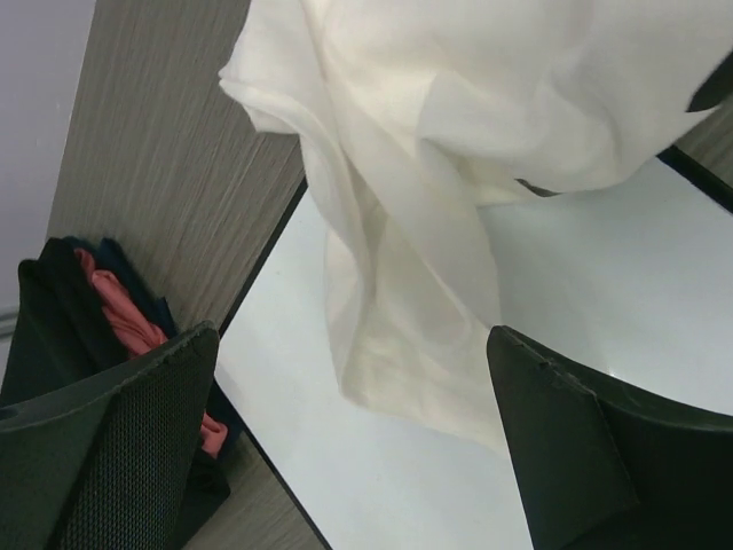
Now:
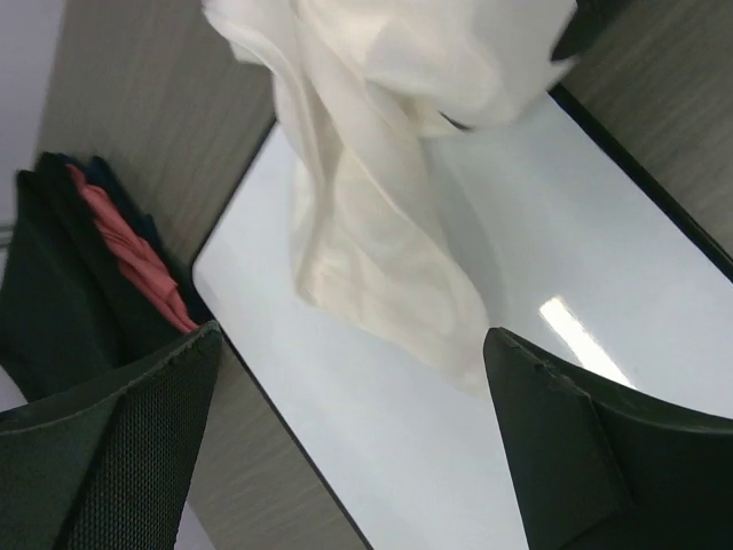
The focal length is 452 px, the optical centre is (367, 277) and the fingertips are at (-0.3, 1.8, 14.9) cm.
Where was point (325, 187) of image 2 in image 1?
[370, 261]
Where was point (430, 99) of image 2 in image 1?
[496, 160]
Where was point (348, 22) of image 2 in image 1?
[386, 80]
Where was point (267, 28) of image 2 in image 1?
[297, 91]
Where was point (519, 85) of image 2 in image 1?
[639, 140]
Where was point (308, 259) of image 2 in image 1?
[355, 352]
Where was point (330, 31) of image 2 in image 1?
[363, 92]
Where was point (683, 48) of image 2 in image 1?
out of view
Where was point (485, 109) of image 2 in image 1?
[583, 170]
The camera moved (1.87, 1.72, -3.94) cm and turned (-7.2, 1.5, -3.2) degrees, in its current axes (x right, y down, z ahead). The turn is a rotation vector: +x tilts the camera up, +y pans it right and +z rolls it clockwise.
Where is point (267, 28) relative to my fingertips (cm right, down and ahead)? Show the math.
In image 1: (297, 91)
Lens distortion: small
Without the rotation = (297, 91) rotated by (7.2, -1.5, 3.2) degrees = (293, 15)
Parallax in x = 293 - 267 = 26 px
Pixels from centre = 293 - 367 = -74 px
Depth = (focal length * move right - pixels from centre * move ahead) / parallax = (452 * 1.87 - (-74) * (-3.94)) / 26 = (845.24 - 291.56) / 26 = 553.68 / 26 = 21.3 cm
Right of the camera: about -4.8 cm
Down from the camera: about -11.9 cm
Offset = (right, down, depth) - fingertips = (-4.8, -11.9, 21.3) - (-0.3, 1.8, 14.9) = (-4.5, -13.7, 6.4) cm
Would closing now pinch that exact spot? no
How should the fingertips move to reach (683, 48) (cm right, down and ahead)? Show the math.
In image 1: out of view, so can't triangulate
Depth: about 16.9 cm
Right of the camera: about 12.0 cm
Down from the camera: about -8.7 cm
Offset = (right, down, depth) - fingertips = (12.0, -8.7, 16.9) - (-0.3, 1.8, 14.9) = (12.3, -10.5, 2.0) cm
Would closing now pinch that exact spot? no
